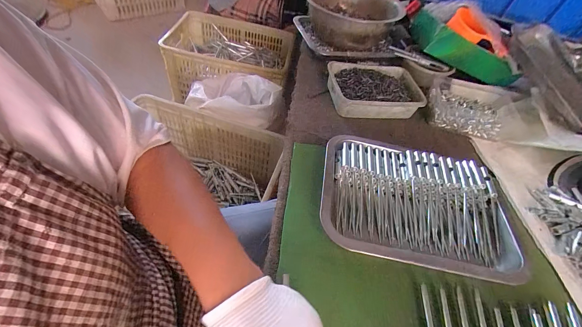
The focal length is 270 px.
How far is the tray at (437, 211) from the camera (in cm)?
37.0
